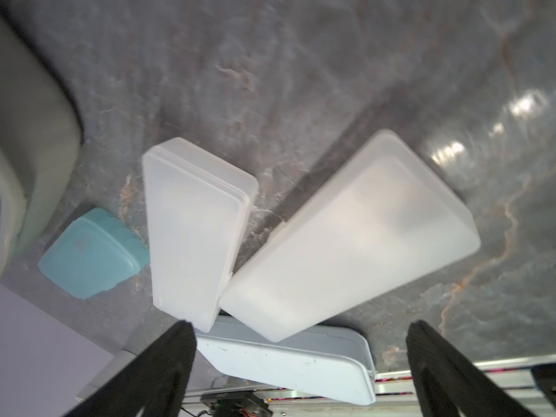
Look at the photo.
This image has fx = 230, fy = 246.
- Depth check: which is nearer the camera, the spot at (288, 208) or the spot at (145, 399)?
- the spot at (145, 399)
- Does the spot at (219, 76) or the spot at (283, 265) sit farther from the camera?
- the spot at (283, 265)
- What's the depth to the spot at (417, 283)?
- 16.0 centimetres
